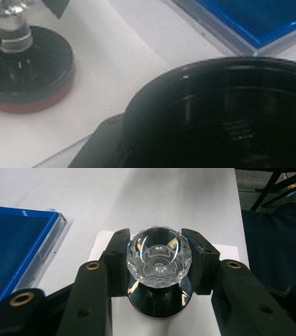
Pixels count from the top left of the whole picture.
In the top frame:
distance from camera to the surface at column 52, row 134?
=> about 20 cm
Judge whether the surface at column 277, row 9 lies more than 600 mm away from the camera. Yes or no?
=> no
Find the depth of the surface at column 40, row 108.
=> about 20 cm
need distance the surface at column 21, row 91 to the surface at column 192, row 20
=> about 13 cm
